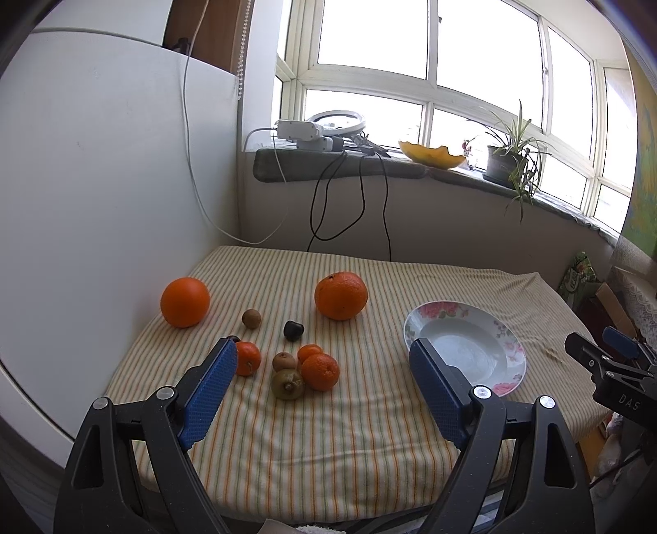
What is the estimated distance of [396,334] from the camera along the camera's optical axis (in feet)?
1.058

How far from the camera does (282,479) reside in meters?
0.153

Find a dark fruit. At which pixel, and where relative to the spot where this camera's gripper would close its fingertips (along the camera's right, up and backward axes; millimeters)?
(292, 330), offset (-36, -34, -168)

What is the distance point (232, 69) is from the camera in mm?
402

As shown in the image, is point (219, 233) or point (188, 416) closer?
point (188, 416)

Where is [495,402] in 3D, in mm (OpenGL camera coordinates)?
(56, -42, -60)

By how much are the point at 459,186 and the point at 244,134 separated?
555 mm

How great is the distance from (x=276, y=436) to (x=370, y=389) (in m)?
0.110

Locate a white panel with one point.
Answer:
(103, 197)

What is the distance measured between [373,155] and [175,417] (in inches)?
24.70

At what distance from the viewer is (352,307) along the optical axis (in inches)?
12.75

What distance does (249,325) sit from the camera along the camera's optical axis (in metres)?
0.309

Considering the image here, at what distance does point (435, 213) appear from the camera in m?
0.579

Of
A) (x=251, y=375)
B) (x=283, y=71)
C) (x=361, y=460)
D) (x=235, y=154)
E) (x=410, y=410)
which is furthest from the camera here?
(x=283, y=71)

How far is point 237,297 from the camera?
1.204 feet

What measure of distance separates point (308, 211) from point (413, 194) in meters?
0.259

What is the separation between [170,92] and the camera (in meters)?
0.244

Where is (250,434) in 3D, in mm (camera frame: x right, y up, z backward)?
(-66, -146, -188)

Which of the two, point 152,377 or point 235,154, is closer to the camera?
point 152,377
